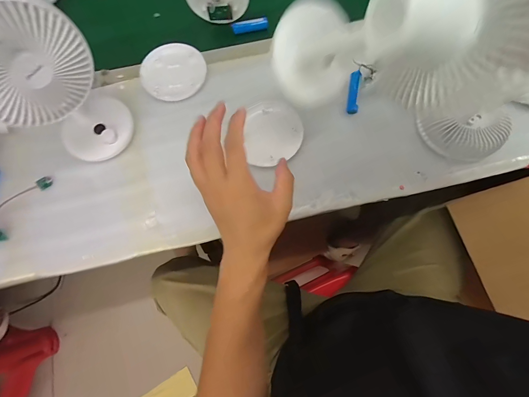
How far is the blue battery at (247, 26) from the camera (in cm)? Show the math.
Edge pixels: (232, 29), (268, 23)
Real size ≈ 7.0 cm
Apparent size = sqrt((268 - 232)^2 + (29 - 23)^2) = 36 px
Focal length ≈ 270 px
Distance from the camera = focal length * real size / apparent size = 270 * 7.0 / 36 = 52.5 cm
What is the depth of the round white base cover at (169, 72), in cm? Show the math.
Edge pixels: (139, 72), (207, 72)
Real size ≈ 11.9 cm
Apparent size = 207 - 139 = 68 px
Distance from the camera = focal length * real size / apparent size = 270 * 11.9 / 68 = 47.2 cm
